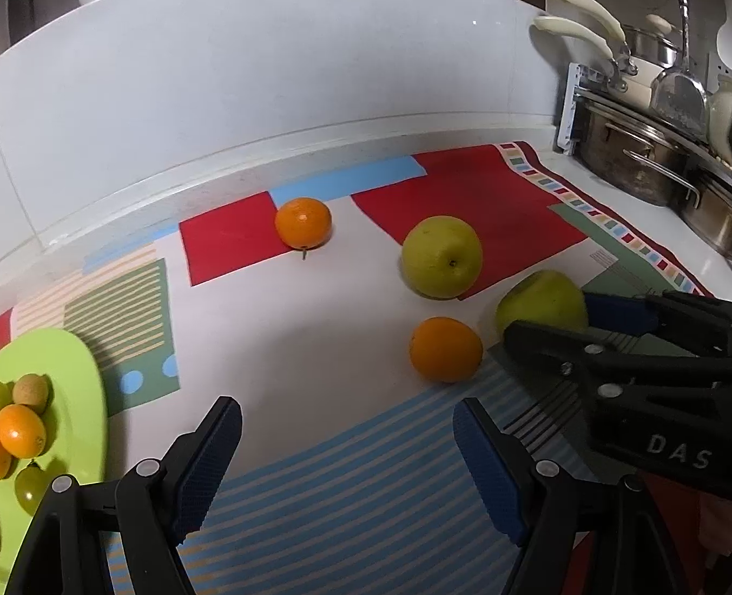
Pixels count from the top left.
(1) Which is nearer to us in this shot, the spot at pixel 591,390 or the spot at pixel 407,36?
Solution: spot at pixel 591,390
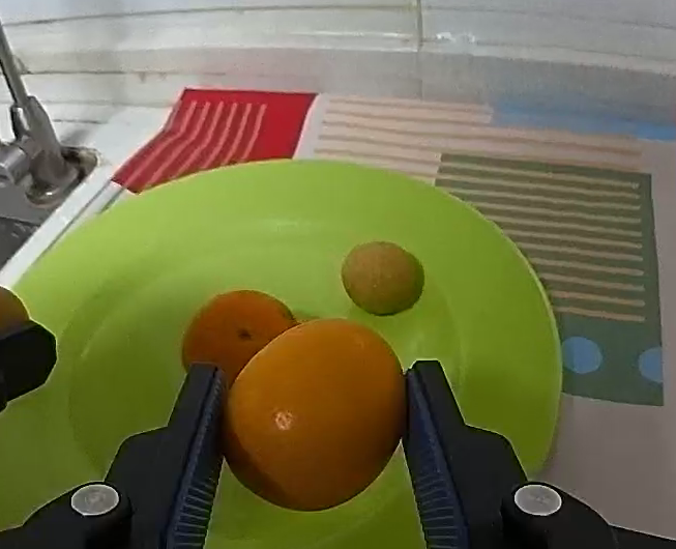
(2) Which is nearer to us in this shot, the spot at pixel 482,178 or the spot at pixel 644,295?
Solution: spot at pixel 644,295
